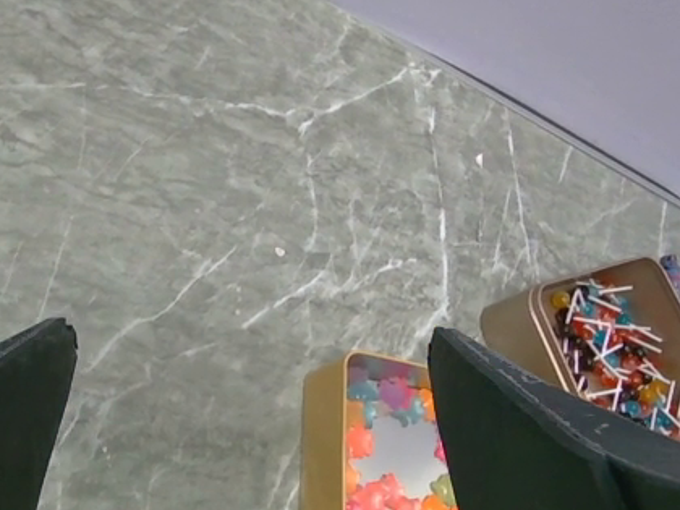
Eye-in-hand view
**Quick one: depth of point (127,255)? (Unit: cm) A rough figure will do.**
approximately 38 cm

**What's the z-distance of point (381,161) from the camera? (Unit: cm) A rough figure will do.**
approximately 54 cm

**What is the distance between the camera and point (167,420)? (Unit: cm) A rough figure will do.**
approximately 36 cm

**How much distance separates the camera from point (674,470)? (Unit: cm) A rough figure will do.**
approximately 7 cm

